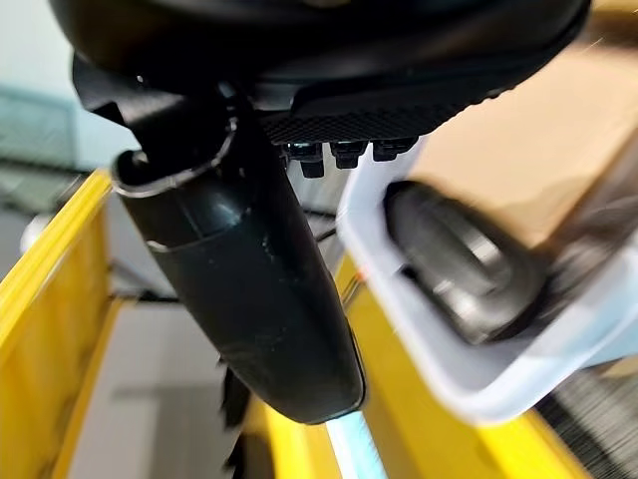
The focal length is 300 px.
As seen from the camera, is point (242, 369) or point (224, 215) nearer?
point (224, 215)

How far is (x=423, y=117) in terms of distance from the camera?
64 millimetres

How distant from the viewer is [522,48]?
0.046 metres

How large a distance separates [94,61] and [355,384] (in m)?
0.087

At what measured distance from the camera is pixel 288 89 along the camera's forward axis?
53 millimetres

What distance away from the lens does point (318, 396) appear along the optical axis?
0.264 feet

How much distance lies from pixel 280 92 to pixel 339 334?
0.055 metres

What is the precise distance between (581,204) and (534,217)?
0.047m

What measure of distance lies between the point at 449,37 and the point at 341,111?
0.021m

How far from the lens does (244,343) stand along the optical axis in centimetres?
7.0

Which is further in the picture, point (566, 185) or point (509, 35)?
point (566, 185)

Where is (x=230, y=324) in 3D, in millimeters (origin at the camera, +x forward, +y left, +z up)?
(67, 19, -17)

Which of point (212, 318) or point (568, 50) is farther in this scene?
point (568, 50)

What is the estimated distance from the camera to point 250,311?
0.216ft

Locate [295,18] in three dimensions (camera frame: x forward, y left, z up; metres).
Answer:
(0.045, 0.003, 0.034)

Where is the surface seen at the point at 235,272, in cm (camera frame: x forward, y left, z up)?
(6.1, 1.6, -0.5)

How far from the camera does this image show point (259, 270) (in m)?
0.061

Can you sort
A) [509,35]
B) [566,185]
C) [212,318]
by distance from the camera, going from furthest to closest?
[566,185]
[212,318]
[509,35]

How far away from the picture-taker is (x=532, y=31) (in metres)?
0.045

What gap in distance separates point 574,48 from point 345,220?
345 mm

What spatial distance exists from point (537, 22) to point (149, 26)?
57 millimetres

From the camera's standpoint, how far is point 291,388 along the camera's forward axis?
0.256ft

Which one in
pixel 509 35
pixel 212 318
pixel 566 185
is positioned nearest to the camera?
pixel 509 35
